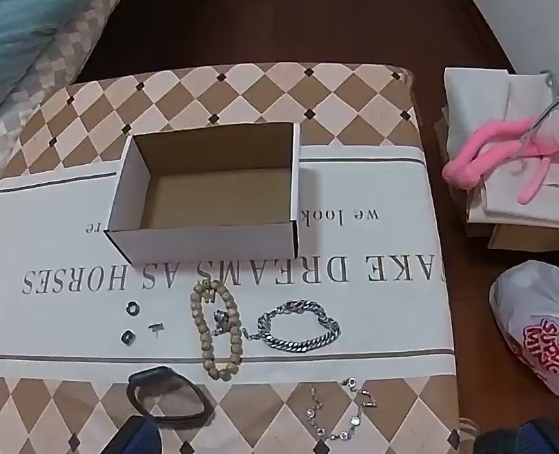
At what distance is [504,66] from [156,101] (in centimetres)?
114.2

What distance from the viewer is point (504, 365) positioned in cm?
77.1

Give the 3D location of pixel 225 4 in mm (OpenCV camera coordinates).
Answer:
(-235, -881, 1507)

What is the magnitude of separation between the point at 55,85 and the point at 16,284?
0.397 metres

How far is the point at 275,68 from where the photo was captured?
0.580 metres

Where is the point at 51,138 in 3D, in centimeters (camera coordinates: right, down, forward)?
(-33.5, -14.1, 55.4)

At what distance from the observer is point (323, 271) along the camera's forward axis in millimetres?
417

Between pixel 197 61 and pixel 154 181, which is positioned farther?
pixel 197 61

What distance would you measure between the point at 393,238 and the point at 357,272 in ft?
0.181

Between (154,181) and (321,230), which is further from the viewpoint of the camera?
(154,181)

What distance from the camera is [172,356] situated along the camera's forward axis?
38.3cm

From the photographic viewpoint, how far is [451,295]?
0.863 metres

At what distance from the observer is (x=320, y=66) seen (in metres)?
0.577

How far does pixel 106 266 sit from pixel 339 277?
25.1cm

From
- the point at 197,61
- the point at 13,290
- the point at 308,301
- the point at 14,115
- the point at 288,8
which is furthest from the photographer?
the point at 288,8

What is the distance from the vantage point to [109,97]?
1.907 feet

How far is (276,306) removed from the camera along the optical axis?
402 mm

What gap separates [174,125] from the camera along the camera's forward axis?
0.536m

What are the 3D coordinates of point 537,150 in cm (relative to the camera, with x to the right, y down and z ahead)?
(54.5, -18.8, 78.9)

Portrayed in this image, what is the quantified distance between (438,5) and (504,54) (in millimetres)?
458

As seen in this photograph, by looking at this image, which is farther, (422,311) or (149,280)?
(149,280)

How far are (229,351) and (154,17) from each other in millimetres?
1551

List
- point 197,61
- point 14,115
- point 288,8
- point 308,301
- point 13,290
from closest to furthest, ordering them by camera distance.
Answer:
point 308,301 → point 13,290 → point 14,115 → point 197,61 → point 288,8
